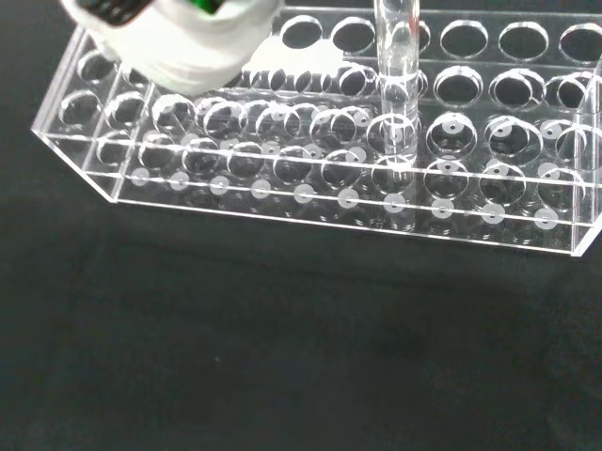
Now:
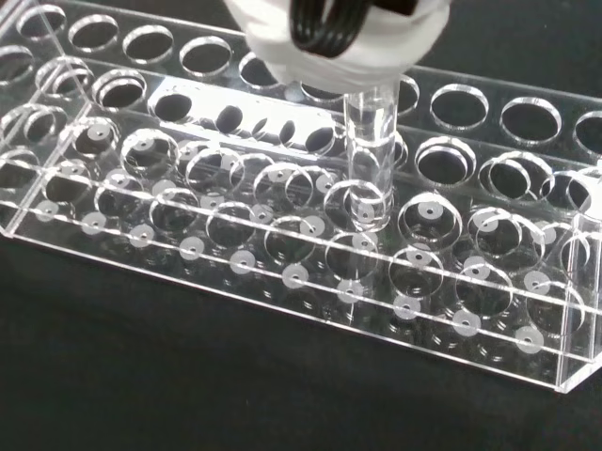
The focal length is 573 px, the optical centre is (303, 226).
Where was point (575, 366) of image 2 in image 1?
[582, 232]
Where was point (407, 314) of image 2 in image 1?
[444, 213]
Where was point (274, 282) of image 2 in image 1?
[331, 205]
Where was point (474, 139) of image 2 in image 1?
[479, 64]
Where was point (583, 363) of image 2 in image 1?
[588, 228]
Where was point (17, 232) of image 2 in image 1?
[119, 197]
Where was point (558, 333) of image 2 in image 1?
[569, 208]
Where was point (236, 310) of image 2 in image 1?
[305, 232]
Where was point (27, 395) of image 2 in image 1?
[159, 317]
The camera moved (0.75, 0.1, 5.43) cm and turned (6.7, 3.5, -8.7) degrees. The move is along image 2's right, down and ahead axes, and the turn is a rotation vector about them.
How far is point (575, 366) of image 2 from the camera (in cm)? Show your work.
Match in image 1: (582, 232)
Lens distortion: small
Without the rotation = (582, 232) rotated by (-6.7, -3.5, 8.7) degrees = (534, 337)
Shift in x = 534 - 575 = -41 px
Pixels from centre = 534 - 303 = 231 px
Depth = (focal length * move right - pixels from centre * move ahead) / shift = (573 * 0.75 - 231 * 5.43) / (-41) = (429.75 - 1254.33) / (-41) = -824.58 / (-41) = 20.1 cm
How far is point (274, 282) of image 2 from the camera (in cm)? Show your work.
Match in image 1: (331, 205)
Lens distortion: small
Without the rotation = (331, 205) rotated by (-6.7, -3.5, 8.7) degrees = (294, 274)
Shift in x = 294 - 274 = 20 px
Pixels from centre = 294 - 303 = -9 px
Depth = (focal length * move right - pixels from centre * move ahead) / shift = (573 * 0.75 - (-9) * 5.43) / 20 = (429.75 - (-48.87)) / 20 = 478.62 / 20 = 23.9 cm
